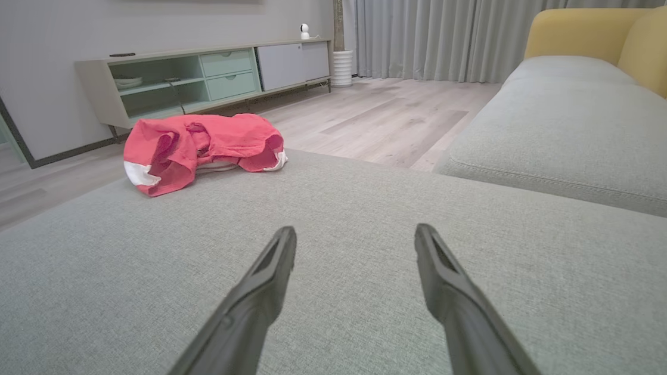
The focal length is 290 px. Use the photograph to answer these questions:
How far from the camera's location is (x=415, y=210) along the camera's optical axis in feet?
1.013

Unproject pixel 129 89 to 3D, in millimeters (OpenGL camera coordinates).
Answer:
(-1160, 554, -1752)

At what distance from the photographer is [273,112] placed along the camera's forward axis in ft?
8.226

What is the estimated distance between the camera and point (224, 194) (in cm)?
38.5

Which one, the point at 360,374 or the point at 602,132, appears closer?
the point at 360,374

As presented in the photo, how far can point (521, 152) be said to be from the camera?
521 millimetres

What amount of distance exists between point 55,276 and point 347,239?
0.946 ft

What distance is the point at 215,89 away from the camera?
2.126m

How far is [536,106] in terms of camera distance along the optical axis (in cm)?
75.4

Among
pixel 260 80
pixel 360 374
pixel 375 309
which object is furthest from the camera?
pixel 260 80

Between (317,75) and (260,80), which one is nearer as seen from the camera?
(260,80)

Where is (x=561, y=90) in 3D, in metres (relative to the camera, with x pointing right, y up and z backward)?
(0.728, 0.311, -0.905)

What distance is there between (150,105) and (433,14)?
3.044 meters

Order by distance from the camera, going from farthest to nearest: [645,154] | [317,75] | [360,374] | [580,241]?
1. [317,75]
2. [645,154]
3. [580,241]
4. [360,374]

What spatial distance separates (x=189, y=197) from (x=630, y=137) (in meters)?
0.771

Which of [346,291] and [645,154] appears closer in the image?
[346,291]

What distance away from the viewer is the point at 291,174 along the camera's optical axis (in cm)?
42.9

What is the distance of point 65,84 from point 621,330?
2431mm

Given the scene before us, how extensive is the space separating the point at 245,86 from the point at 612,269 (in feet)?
7.981

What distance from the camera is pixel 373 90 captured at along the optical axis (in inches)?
126.92

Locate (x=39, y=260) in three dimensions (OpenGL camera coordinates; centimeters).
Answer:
(-31.4, -7.8, -31.2)

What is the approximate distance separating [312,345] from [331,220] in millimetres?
139

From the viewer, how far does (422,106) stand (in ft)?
7.983
